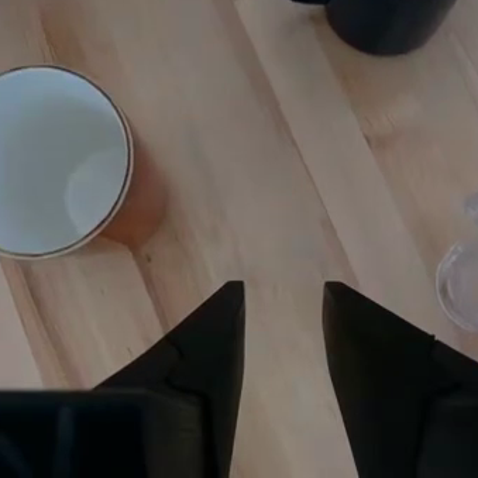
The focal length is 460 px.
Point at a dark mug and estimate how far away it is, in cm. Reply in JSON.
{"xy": [385, 4], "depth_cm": 26.7}
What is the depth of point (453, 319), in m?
0.308
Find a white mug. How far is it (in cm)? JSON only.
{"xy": [35, 167], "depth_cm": 22.0}
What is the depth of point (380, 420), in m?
0.073
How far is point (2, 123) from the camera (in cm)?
21.7
